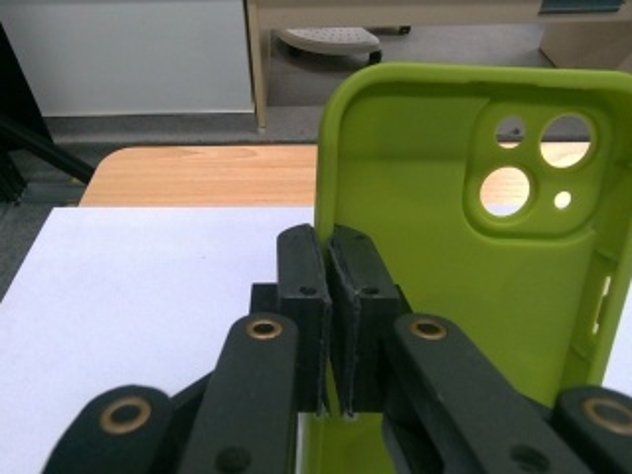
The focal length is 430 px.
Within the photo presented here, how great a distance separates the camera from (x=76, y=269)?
9.48 inches

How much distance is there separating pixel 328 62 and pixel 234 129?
0.60 metres

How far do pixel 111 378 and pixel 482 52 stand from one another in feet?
6.50

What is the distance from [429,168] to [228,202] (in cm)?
23.6

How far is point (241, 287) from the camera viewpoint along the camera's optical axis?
239 mm

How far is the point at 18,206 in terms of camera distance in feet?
3.92

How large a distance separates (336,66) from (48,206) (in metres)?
1.19

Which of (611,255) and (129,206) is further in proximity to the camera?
(129,206)

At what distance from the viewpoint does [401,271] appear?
106 mm

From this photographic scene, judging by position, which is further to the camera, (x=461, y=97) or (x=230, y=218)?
(x=230, y=218)

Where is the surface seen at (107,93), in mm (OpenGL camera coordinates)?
(-660, 454, -1295)

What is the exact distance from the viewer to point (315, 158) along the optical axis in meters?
0.35

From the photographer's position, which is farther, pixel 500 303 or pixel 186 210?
pixel 186 210

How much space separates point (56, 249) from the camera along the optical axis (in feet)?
0.82

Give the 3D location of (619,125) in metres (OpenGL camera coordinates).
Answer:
(0.063, 0.024, -0.096)

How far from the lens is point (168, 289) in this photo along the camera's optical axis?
235 millimetres

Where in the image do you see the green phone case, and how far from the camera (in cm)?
(490, 245), 10.4 cm

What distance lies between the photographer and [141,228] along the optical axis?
0.26 metres
